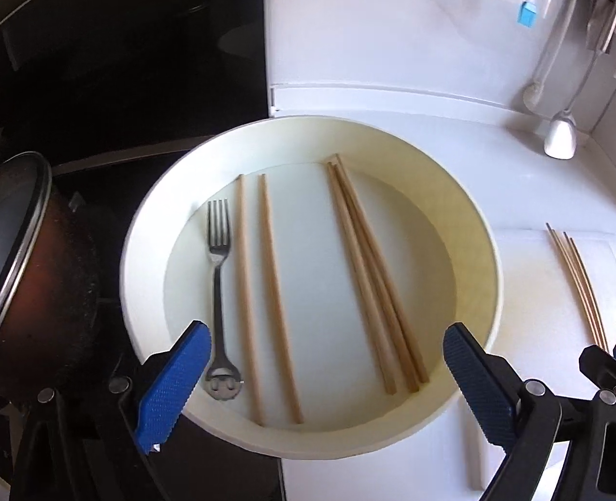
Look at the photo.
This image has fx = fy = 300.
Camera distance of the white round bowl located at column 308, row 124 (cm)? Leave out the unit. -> 28.2
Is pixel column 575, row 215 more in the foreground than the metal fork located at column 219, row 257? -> no
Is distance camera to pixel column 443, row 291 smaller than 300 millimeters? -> yes
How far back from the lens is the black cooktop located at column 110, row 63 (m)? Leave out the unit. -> 0.248
